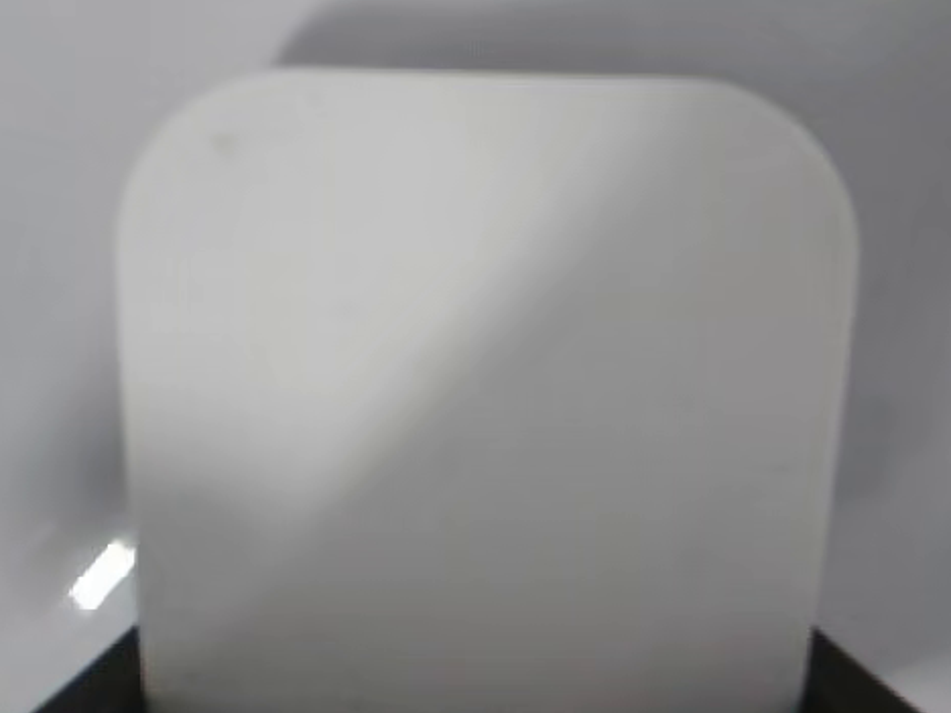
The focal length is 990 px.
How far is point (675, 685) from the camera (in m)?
0.089
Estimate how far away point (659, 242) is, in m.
0.081
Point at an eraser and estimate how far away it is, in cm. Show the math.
Location: (486, 401)
Edge pixels: (133, 516), (828, 516)
Size in pixels = 828 - 133 = 695 px
Real size ≈ 6.0 cm
Distance from the camera = focal length * real size / size in pixels = 990 * 6.0 / 695 = 8.5 cm
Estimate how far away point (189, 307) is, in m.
0.083
